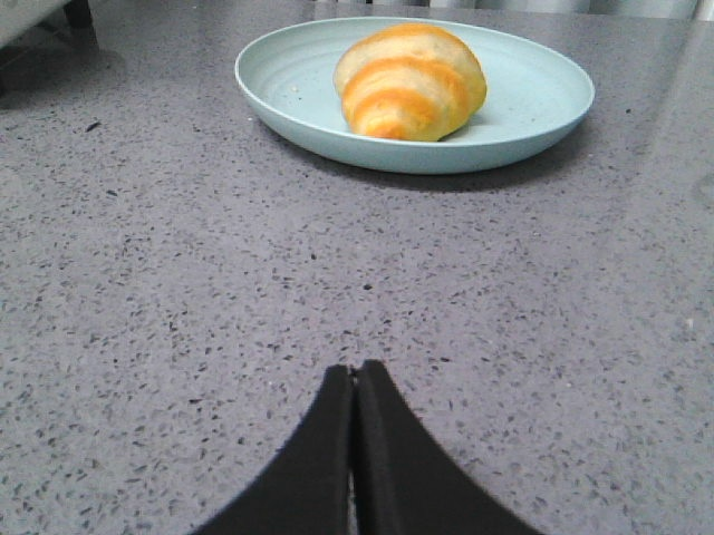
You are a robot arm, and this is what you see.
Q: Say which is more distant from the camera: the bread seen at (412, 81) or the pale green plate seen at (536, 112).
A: The pale green plate
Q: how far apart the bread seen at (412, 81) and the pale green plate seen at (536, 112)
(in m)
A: 0.100 metres
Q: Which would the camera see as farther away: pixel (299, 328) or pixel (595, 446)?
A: Pixel (299, 328)
